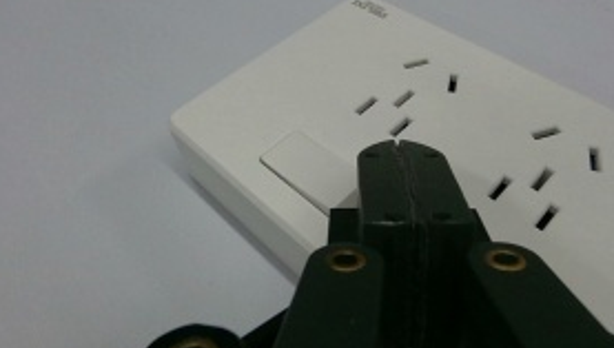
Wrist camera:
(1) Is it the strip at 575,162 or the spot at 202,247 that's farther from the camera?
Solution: spot at 202,247
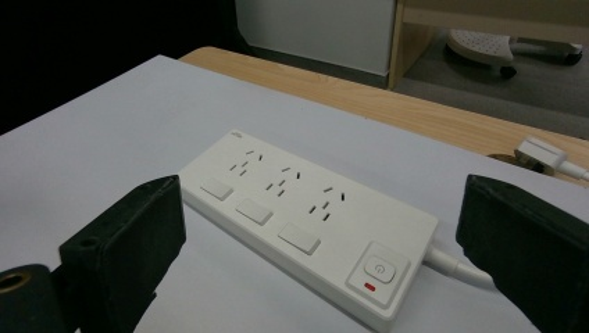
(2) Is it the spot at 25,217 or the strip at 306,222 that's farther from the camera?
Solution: spot at 25,217
